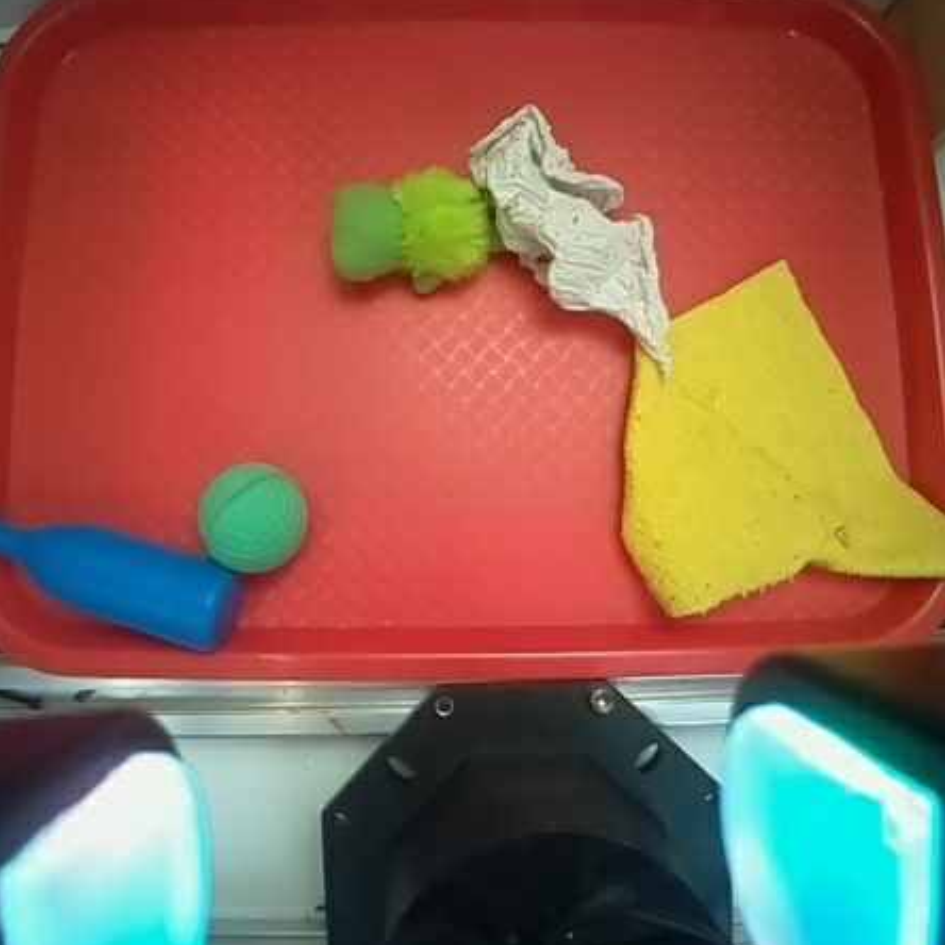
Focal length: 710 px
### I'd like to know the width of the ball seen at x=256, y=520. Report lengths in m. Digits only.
0.038

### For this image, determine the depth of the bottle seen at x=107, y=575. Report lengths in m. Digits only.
0.248

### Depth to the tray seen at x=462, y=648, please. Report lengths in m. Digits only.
0.273

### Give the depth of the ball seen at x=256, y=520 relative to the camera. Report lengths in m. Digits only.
0.249

